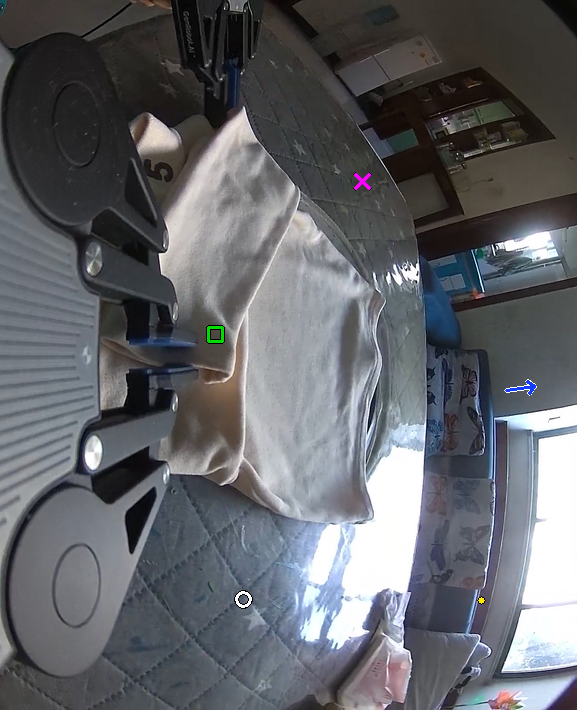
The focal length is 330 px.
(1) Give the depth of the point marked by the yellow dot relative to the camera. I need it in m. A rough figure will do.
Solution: It's roughly 1.34 m from the lens.
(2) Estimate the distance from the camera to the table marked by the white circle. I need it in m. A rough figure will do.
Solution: That's 0.19 m.
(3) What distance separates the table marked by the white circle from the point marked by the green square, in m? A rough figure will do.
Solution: They're about 0.18 m apart.
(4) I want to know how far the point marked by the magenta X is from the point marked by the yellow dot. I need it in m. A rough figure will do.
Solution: About 2.39 m, straight-line.
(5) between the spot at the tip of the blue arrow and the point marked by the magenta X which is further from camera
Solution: The spot at the tip of the blue arrow is the farther one.
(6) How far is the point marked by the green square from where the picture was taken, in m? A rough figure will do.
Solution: Roughly 0.16 m from the viewpoint.
